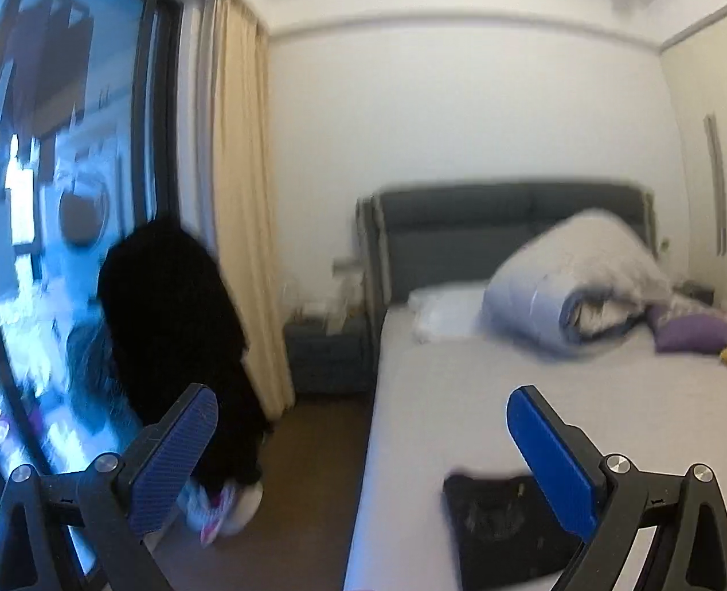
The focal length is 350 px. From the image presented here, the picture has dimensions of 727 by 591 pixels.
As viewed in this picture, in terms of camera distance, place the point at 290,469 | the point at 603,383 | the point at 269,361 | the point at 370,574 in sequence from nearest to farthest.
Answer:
the point at 370,574 → the point at 603,383 → the point at 290,469 → the point at 269,361

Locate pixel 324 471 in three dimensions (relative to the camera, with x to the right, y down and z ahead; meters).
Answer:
(-0.179, 0.821, 1.494)

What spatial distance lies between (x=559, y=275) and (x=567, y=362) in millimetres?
327

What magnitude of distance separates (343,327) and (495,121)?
1.683 m

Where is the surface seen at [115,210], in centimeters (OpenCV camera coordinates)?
(-119.2, -39.9, 135.7)

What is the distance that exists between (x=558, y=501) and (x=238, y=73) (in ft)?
7.120

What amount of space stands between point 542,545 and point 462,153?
7.250 ft

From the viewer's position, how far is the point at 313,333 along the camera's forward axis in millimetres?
1986

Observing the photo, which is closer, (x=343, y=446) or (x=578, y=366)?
(x=578, y=366)

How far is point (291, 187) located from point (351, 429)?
154.5 centimetres

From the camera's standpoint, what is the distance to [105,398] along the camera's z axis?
109.5cm

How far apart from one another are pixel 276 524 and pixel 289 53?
109.17 inches

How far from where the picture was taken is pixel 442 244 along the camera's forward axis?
206.7 cm

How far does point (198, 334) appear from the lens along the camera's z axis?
102.0 cm

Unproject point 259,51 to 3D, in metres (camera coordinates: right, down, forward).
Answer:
(-0.696, -1.619, 1.874)

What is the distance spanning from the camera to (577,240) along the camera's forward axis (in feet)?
4.540

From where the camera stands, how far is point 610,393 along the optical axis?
819 millimetres

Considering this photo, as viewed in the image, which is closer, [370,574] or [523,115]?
[370,574]

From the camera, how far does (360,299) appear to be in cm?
224.2

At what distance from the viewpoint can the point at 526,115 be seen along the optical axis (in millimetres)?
2029

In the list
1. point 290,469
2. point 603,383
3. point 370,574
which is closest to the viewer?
point 370,574

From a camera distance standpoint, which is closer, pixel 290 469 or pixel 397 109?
pixel 290 469

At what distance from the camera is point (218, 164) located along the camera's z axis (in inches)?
60.75
